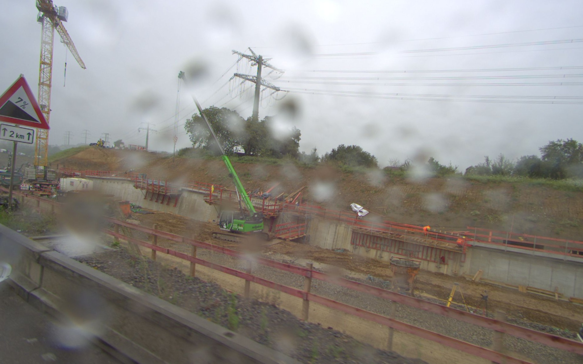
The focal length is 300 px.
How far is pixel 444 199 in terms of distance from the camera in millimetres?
32350

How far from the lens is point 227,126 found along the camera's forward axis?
79523 mm

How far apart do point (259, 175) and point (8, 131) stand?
139 feet

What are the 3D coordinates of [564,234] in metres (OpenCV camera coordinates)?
(22.57, 3.51, 24.85)

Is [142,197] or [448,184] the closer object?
[448,184]

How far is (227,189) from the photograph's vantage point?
46.1 m

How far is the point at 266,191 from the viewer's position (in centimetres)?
4297

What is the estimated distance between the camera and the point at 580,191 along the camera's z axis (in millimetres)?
28565

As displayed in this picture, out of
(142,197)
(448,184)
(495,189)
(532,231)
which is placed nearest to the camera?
(532,231)

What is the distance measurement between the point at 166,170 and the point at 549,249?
61403 millimetres

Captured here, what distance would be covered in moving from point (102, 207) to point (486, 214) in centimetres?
4527

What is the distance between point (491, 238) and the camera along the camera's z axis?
2627 cm

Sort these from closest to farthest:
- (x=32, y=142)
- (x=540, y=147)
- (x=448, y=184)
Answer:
(x=32, y=142), (x=448, y=184), (x=540, y=147)

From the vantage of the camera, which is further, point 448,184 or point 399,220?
point 448,184

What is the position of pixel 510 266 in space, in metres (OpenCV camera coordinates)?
(17.13, 5.81, 23.63)

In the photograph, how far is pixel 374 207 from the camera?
1332 inches

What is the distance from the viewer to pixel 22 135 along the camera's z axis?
259 inches

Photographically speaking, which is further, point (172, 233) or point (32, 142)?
point (172, 233)

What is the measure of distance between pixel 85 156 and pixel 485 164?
47630 millimetres

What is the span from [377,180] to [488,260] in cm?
1655

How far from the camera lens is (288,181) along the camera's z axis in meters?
44.4

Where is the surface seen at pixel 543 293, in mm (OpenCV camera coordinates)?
(17996, 7123, 21506)

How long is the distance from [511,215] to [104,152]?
32.6 m
